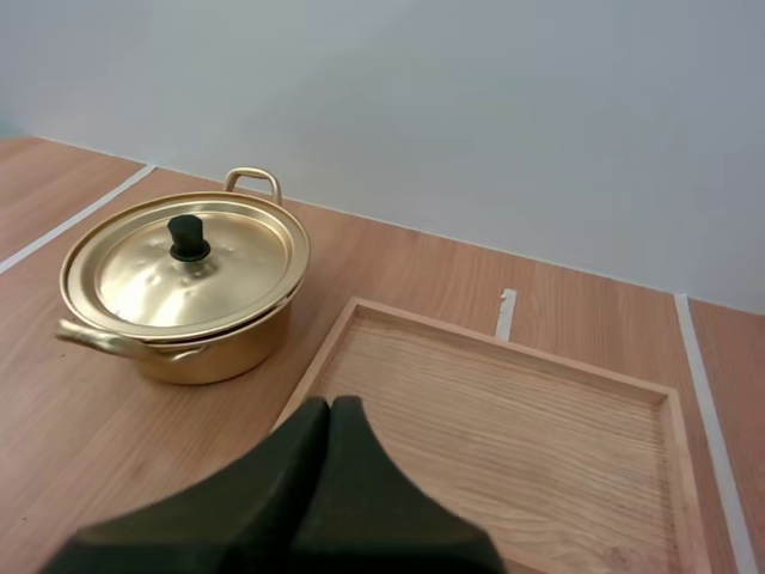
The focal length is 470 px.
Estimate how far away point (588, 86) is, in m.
0.369
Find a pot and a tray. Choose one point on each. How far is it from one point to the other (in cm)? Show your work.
Pot: pixel (181, 288), depth: about 31.1 cm
Tray: pixel (514, 431), depth: about 32.4 cm
Difference in the image plane: about 24.9 cm
Depth difference = 32.4 - 31.1 = 1.3 cm
Total distance = sqrt(difference in the image plane^2 + depth difference^2) = sqrt(24.9^2 + 1.3^2) = 24.9 cm
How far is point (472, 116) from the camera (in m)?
0.413
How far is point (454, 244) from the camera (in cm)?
49.5
